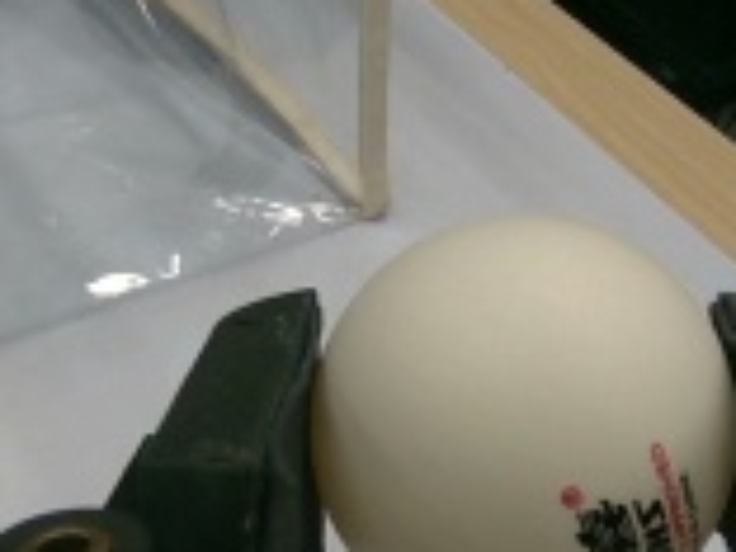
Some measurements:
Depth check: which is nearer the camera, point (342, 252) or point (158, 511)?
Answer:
Point (158, 511)
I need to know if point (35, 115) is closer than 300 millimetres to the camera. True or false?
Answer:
False
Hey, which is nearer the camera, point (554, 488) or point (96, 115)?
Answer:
Point (554, 488)
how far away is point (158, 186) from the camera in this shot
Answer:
377 millimetres
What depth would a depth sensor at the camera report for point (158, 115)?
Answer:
408 millimetres
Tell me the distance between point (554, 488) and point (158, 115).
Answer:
352 millimetres
